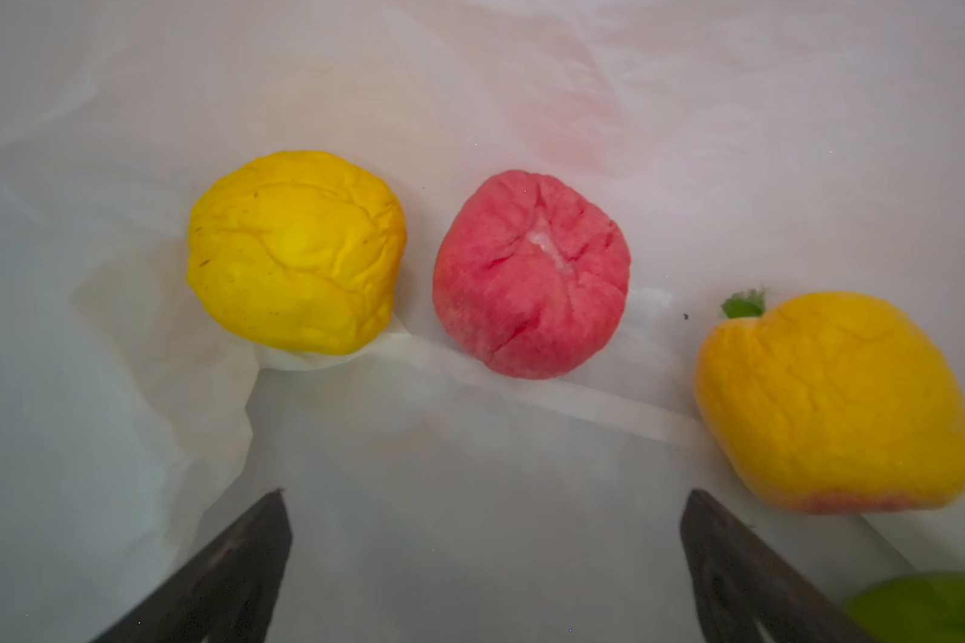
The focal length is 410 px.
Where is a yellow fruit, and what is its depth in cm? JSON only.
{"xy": [299, 224], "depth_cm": 13.0}
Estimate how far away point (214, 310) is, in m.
0.137
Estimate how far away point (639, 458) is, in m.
0.155
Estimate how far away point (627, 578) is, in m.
0.137
